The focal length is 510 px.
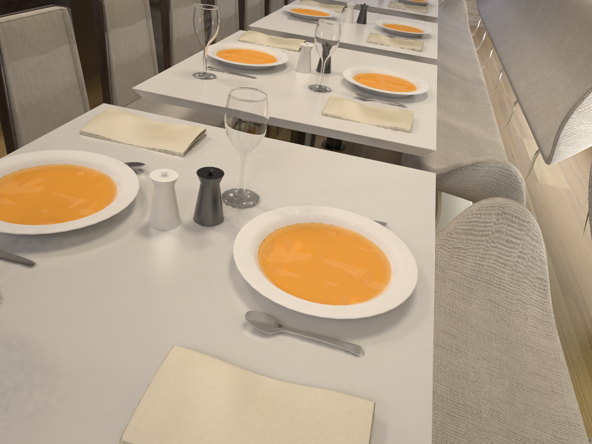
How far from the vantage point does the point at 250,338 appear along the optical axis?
2.43 ft

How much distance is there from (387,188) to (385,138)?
0.31 metres

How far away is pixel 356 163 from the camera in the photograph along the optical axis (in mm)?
1300

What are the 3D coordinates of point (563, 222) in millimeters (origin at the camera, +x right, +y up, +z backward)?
(1447, -121, -2765)

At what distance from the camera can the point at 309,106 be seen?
1626mm

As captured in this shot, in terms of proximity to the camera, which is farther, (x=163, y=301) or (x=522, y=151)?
(x=522, y=151)

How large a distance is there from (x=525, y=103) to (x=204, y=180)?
6.47ft

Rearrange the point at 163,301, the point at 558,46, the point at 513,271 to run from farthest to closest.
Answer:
1. the point at 558,46
2. the point at 513,271
3. the point at 163,301

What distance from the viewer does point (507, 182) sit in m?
1.67

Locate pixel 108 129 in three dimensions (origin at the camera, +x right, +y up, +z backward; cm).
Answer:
(-46, 17, -127)

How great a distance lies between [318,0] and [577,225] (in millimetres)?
2233

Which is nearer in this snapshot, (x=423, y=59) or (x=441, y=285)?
(x=441, y=285)

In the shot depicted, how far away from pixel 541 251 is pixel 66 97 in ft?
5.37

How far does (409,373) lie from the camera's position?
2.36 feet

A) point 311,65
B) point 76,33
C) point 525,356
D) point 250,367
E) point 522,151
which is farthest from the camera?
point 522,151

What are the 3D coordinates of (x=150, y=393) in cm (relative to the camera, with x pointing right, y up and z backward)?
(-18, -23, -62)

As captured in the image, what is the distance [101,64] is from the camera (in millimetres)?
2095

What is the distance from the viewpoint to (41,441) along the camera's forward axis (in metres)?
0.57

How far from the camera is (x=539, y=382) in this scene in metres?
1.16

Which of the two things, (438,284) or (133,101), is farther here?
(133,101)

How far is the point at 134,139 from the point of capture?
1255 mm

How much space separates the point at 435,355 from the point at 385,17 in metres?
2.61

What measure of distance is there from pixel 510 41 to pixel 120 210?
3225mm
